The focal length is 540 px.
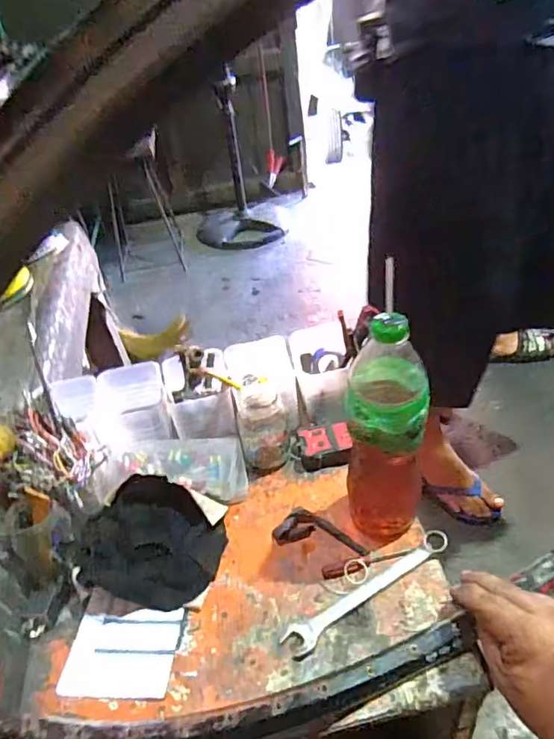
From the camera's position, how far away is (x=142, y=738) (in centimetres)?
35.4

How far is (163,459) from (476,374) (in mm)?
565

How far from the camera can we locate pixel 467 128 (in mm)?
787

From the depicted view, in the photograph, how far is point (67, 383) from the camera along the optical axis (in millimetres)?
706

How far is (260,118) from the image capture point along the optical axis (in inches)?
94.29

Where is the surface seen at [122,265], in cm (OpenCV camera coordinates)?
(-62.5, -42.0, 217.9)

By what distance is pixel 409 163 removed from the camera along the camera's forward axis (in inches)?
32.66

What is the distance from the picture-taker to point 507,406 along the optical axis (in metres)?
1.451

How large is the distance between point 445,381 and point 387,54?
52.5 cm

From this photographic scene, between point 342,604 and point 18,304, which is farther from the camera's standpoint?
point 18,304

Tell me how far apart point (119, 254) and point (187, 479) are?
1.736 meters

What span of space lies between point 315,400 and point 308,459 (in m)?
0.092

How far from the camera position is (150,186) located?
2049mm

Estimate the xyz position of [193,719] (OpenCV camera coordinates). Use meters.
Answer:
(-0.060, 0.254, 0.392)

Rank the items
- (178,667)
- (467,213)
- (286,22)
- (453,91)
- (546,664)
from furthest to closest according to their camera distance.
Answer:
(286,22) → (467,213) → (453,91) → (178,667) → (546,664)

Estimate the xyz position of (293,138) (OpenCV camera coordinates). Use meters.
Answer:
(0.073, -1.050, 2.455)

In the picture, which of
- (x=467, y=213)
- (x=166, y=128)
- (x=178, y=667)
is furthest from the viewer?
(x=166, y=128)

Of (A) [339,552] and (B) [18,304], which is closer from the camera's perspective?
(A) [339,552]

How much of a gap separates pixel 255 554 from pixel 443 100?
674 millimetres

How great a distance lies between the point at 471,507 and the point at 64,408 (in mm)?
859

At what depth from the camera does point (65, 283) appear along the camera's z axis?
3.393 feet

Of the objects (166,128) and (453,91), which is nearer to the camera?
(453,91)

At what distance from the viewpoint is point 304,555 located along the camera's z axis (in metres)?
0.607
